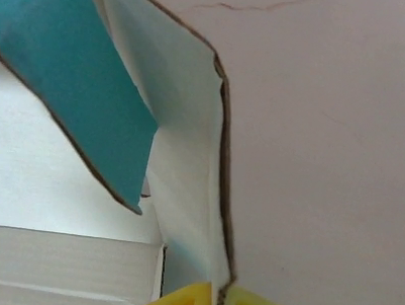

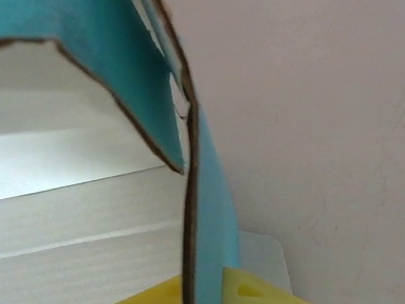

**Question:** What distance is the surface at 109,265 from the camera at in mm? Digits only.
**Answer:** 166

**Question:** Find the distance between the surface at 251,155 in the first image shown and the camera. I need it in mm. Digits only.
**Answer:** 186

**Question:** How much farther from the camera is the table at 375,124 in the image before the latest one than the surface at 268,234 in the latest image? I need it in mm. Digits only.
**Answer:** 31

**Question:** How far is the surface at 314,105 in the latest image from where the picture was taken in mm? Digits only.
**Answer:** 168

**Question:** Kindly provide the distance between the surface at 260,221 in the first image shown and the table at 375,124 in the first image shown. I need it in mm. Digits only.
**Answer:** 74

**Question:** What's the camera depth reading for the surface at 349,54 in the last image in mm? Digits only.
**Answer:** 172

